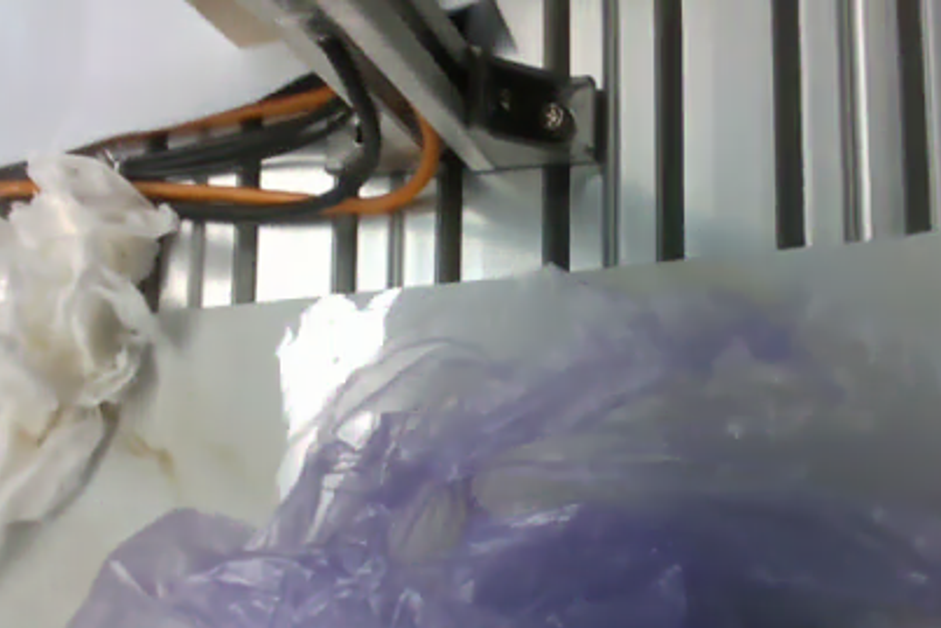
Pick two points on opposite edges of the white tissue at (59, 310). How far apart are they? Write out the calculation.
Actual span ≈ 12.7 cm
Edge pixels: (55, 157), (65, 502)
Span in the image = sqrt((65 - 55)^2 + (502 - 157)^2) = 345 px
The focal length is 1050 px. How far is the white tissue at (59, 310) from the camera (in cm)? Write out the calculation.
Depth = focal length * actual span / span in the image = 1050 * 12.7 / 345 = 38.7 cm
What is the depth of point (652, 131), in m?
0.361
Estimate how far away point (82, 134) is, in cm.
40.8
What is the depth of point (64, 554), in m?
0.389
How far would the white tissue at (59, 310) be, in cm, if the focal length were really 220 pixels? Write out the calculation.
Depth = focal length * actual span / span in the image = 220 * 12.7 / 345 = 8.1 cm
